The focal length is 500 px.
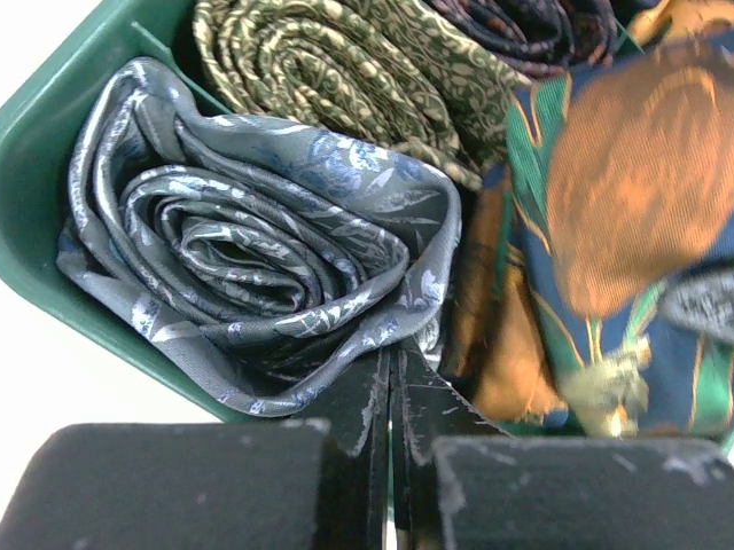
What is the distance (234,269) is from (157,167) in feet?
0.107

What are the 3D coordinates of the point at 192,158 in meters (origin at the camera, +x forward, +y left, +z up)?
(0.134, 0.046, 0.031)

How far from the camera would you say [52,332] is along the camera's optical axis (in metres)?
0.182

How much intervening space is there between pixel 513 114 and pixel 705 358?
0.267 ft

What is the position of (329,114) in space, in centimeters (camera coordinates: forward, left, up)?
(14.3, 1.1, 4.6)

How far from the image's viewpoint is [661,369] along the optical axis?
0.123 meters

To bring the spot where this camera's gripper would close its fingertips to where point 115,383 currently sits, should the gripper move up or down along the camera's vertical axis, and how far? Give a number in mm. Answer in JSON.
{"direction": "down", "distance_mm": 21}

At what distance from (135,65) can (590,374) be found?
135mm

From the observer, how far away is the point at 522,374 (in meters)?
0.119

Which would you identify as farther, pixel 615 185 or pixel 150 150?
pixel 150 150

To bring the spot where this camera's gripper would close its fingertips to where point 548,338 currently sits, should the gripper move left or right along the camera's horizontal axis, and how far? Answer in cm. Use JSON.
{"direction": "right", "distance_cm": 3.5}

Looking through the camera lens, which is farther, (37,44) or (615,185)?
(37,44)

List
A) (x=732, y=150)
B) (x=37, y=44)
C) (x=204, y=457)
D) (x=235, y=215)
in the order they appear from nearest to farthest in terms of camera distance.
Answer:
(x=204, y=457) < (x=732, y=150) < (x=235, y=215) < (x=37, y=44)

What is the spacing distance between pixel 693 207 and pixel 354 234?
75 millimetres

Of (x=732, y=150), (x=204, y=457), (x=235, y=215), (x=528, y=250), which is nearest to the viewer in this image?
(x=204, y=457)

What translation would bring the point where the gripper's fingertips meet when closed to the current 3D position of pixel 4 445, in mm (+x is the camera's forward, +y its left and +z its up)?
(30, 135, -41)

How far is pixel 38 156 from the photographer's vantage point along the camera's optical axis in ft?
0.385

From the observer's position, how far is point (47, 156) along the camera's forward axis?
0.394 ft

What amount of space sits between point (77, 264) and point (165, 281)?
0.021 meters

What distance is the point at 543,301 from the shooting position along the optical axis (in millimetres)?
109

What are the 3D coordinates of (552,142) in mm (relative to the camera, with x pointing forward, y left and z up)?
(101, -39, 28)

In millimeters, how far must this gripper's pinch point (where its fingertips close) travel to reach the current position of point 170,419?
101

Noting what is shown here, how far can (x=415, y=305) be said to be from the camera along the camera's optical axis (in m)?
0.111

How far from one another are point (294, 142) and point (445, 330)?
60 millimetres

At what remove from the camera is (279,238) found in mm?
129

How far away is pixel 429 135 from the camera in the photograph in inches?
5.62

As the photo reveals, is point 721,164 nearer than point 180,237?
Yes
